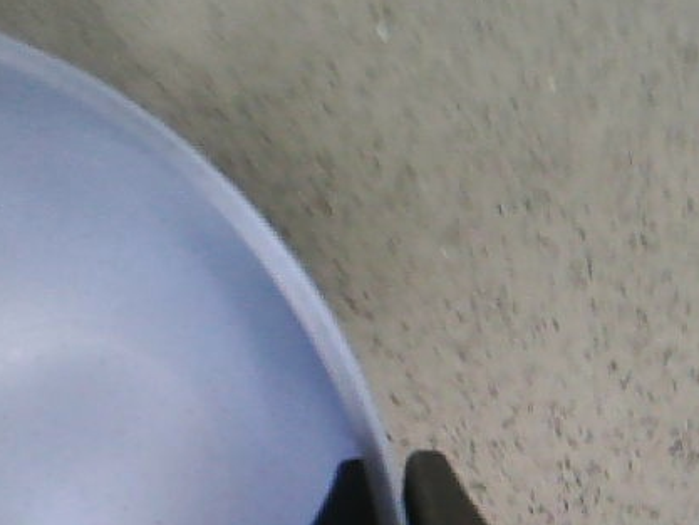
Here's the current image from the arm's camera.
Please tell me the depth of the light blue bowl at (59, 415) as seen from the camera. I need it in inches. A rough figure will do. -> 6 in
I need to know: is point (582, 198) over 18 in from the camera? (Y/N) -> N
Distance, point (327, 425) to the light blue bowl at (59, 415)? I need it in inches. A rough figure will do. -> 2 in
What is the depth separation between point (327, 425) and point (245, 57), the farther of the two? I need it in inches. A rough figure will do. -> 6 in
Which is nearest the camera out of point (621, 416) and point (242, 254)? -> Point (242, 254)
